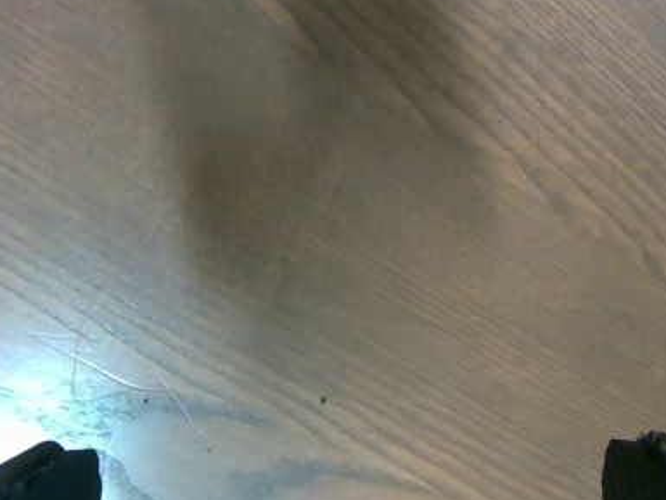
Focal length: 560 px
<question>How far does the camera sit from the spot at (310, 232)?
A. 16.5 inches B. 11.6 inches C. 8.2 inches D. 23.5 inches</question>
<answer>B.</answer>
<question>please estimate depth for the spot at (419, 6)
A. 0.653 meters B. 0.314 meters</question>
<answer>B.</answer>
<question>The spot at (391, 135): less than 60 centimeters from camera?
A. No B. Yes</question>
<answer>B.</answer>
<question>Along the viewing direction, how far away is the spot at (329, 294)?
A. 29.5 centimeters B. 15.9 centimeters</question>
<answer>A.</answer>
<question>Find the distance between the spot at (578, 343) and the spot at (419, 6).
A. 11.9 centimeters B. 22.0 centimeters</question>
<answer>B.</answer>
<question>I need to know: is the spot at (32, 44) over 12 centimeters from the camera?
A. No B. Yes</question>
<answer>B.</answer>
